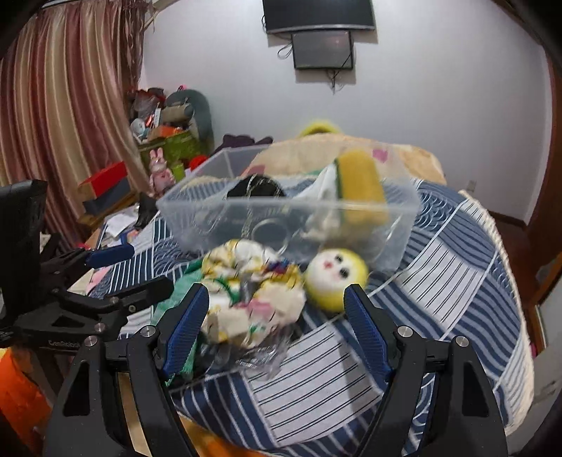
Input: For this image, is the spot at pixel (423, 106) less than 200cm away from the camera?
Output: Yes
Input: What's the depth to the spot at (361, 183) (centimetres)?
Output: 16.3cm
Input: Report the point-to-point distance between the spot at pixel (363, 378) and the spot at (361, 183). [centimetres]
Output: 14.6cm
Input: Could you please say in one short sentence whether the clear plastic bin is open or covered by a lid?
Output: The clear plastic bin is open at the top.
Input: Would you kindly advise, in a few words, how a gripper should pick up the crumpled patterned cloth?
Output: Pinch a raised fold, then lift slowly.
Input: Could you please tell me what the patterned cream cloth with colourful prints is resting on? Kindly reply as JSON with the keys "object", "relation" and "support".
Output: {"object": "patterned cream cloth", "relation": "on", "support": "bed with striped bedding"}
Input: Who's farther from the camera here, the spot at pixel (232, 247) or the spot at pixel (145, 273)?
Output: The spot at pixel (145, 273)
